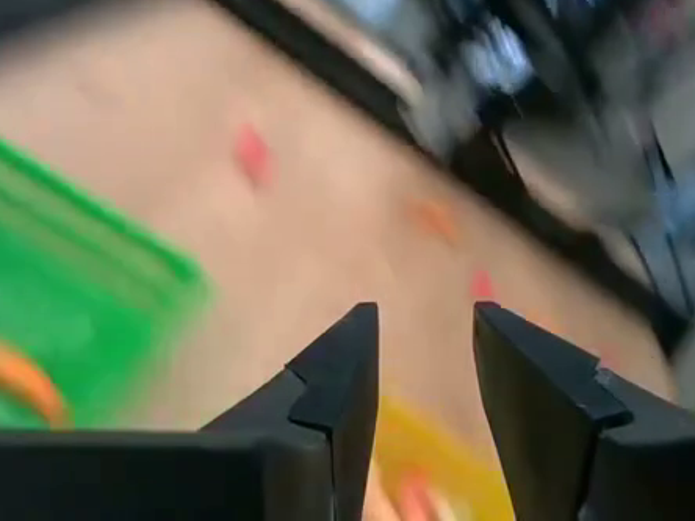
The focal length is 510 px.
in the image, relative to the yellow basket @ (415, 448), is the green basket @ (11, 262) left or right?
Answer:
left
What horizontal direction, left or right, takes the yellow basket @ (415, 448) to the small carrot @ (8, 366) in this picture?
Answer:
left
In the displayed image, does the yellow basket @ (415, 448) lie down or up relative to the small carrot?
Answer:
down
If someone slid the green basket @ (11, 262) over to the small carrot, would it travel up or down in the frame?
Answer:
down
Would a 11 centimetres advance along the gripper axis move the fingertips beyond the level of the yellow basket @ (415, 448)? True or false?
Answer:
false
